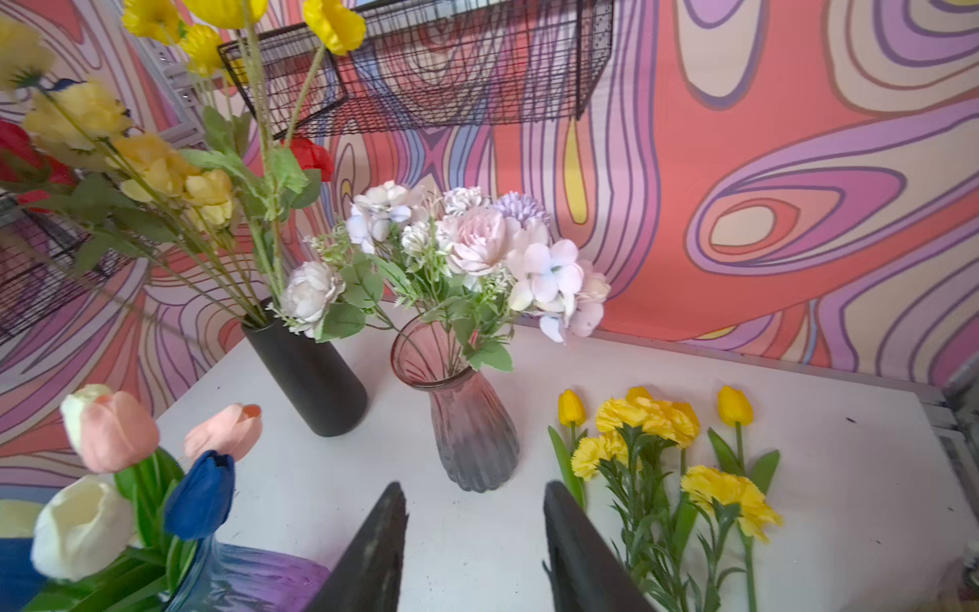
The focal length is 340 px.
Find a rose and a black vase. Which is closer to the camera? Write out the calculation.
Rose: pixel (314, 289), depth: about 30.4 cm
Black vase: pixel (321, 385), depth: about 49.7 cm
Compare the depths: 30.4 < 49.7
Closer: rose
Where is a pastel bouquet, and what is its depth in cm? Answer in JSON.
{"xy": [464, 253], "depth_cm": 24.9}
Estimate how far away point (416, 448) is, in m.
0.499
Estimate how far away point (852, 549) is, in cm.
32.5
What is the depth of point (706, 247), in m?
0.453
